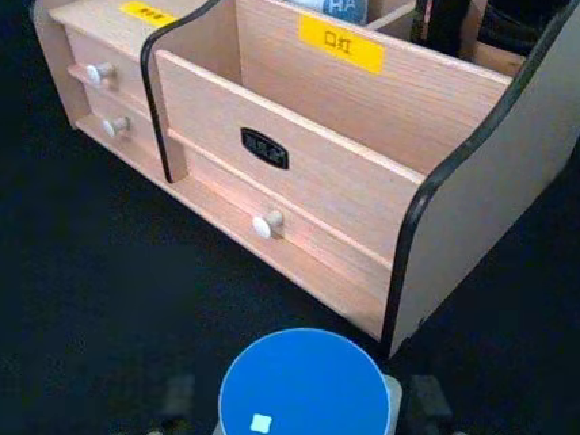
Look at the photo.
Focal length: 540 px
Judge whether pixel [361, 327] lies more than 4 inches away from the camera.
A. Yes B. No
A.
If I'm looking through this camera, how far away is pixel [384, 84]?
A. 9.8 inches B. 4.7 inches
A.
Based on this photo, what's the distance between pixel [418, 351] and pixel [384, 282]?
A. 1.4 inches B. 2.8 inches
A.
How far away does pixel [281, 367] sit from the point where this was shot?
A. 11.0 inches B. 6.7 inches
B.
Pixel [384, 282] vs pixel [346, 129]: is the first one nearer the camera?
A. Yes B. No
A.
